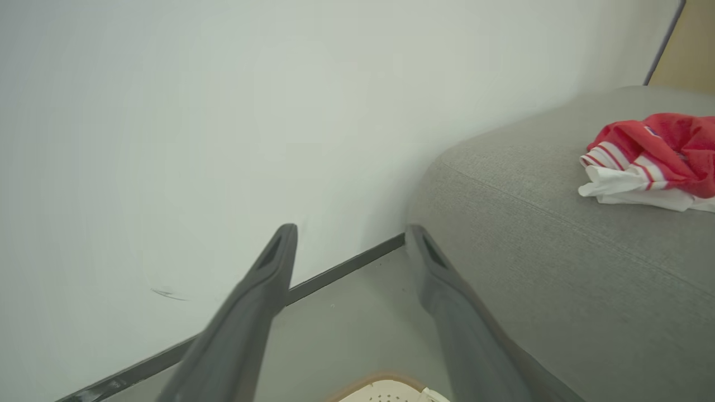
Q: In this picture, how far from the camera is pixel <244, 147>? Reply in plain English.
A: The camera sees pixel <244, 147> at a depth of 39.8 centimetres.
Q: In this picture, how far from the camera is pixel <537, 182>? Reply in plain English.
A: The camera sees pixel <537, 182> at a depth of 37.2 centimetres.
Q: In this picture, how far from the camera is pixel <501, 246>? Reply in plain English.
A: The camera sees pixel <501, 246> at a depth of 38.5 centimetres.
